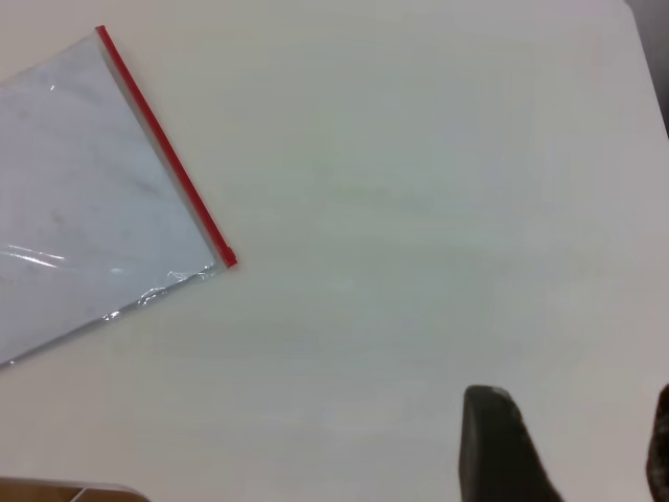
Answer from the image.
[request] Taking 40 cm as the threshold, is the bag at (x=84, y=187) beyond it from the camera? Return a boolean.
[reply] true
[request] Estimate the camera's range to pixel (x=321, y=210).
[reply] 57.0 cm
[request] Report the point-to-point distance between pixel (x=499, y=480) and the bag at (x=84, y=187).
[reply] 56.6 cm
[request] How much farther from the viewer is pixel (x=505, y=173) than pixel (x=499, y=480)?
[reply] 49.1 cm
[request] Pixel (x=211, y=413) or pixel (x=296, y=77), which one's closer?
[reply] pixel (x=211, y=413)
[request] ok so pixel (x=662, y=301) and pixel (x=305, y=30), which one is further away from the camera in this shot
[reply] pixel (x=305, y=30)
[request] How far is it from pixel (x=662, y=301) over to pixel (x=321, y=210)?
[reply] 29.0 cm
